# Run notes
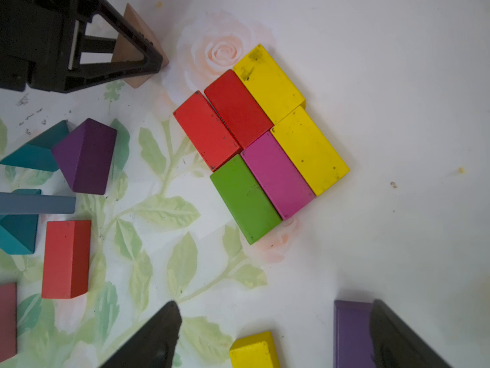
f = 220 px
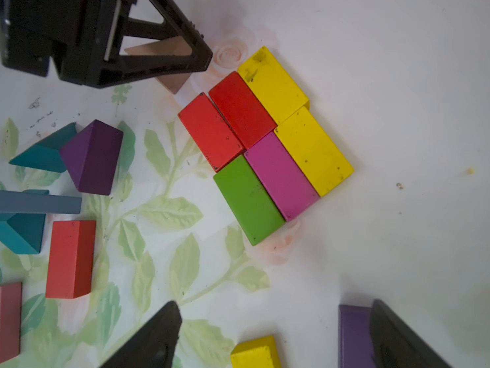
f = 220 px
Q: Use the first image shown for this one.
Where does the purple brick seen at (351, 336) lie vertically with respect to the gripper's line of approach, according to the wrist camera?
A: down 0.065 meters
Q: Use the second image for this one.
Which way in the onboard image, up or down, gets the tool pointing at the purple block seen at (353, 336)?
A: down
